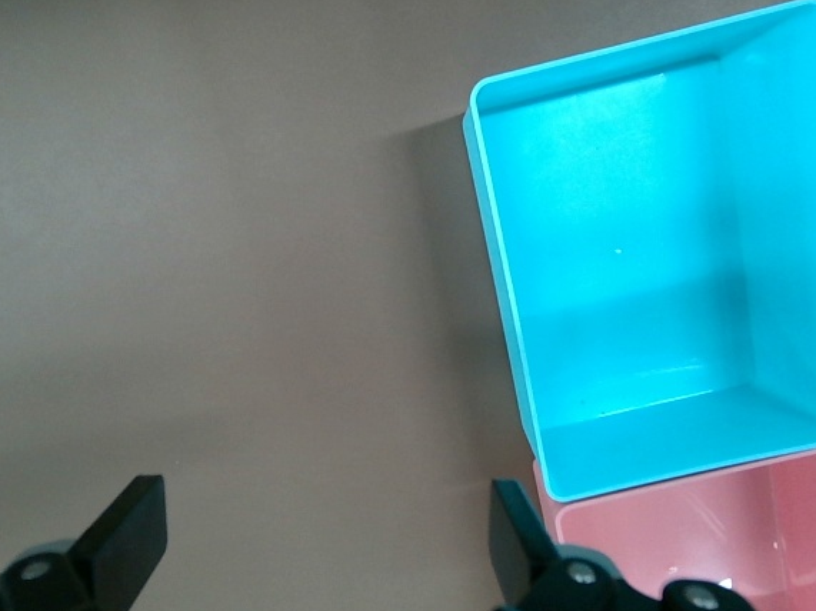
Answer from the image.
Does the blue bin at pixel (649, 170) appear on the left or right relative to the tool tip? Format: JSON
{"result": "right"}
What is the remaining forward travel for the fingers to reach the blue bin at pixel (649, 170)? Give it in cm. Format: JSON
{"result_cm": 32.8}
